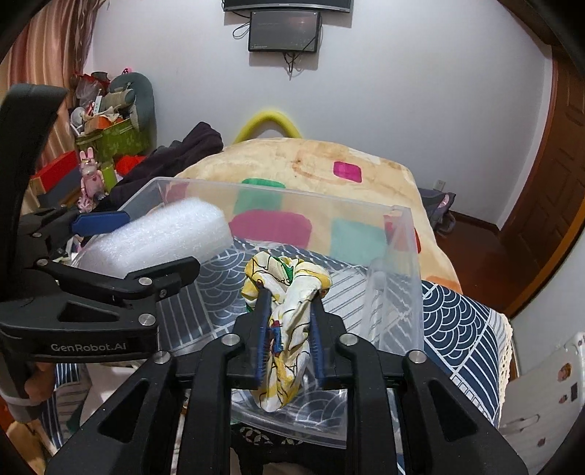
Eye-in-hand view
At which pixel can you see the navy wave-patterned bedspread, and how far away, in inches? (457, 303), 7 in
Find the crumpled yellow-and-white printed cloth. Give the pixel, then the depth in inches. (289, 281), 5 in
